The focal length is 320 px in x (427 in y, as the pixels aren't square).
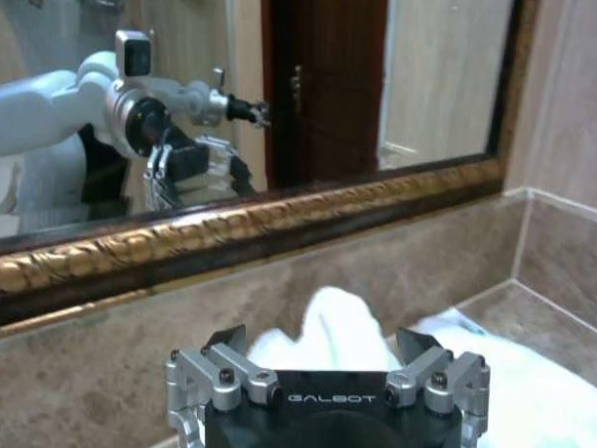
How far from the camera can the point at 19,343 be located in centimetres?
23.9

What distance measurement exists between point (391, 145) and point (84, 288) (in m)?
0.664

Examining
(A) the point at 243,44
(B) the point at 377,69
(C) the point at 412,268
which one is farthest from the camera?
(A) the point at 243,44

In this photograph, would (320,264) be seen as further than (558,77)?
No

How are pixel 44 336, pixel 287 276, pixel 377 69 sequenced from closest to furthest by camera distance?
pixel 44 336, pixel 287 276, pixel 377 69

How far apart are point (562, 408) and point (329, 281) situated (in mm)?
252

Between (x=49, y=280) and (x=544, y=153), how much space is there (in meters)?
0.623

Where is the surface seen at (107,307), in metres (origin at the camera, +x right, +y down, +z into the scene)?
(-0.155, 0.051, 0.260)

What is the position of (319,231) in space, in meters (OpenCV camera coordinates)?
(0.022, 0.006, 0.330)

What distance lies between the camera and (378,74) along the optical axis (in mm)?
762

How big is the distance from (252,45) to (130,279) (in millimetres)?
1359

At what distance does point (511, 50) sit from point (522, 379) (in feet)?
0.969

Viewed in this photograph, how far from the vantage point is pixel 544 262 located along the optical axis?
1.589ft

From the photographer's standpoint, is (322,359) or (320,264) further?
(320,264)

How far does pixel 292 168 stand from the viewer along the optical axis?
4.588 ft

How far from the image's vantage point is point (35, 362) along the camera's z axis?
0.809 feet

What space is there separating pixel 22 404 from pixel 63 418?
29 millimetres

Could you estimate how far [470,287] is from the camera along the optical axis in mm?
480

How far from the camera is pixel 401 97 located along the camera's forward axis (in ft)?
2.356

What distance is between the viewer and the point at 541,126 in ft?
1.572

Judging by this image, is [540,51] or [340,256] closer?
[340,256]

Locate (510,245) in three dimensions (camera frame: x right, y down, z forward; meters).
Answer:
(0.342, 0.026, 0.502)

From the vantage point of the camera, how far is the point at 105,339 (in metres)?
0.265
